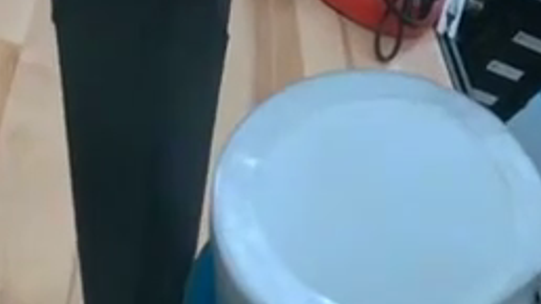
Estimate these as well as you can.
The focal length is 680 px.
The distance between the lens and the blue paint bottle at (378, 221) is 5.0cm.
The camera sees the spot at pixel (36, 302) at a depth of 27.1cm.
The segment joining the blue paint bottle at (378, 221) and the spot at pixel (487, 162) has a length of 1.1cm.
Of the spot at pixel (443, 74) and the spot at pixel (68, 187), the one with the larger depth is the spot at pixel (443, 74).
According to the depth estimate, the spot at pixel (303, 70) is 46.9cm from the camera.
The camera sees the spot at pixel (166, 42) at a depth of 6.8cm.
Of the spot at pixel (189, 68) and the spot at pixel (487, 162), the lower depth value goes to the spot at pixel (487, 162).
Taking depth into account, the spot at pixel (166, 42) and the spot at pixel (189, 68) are 0.8cm apart.
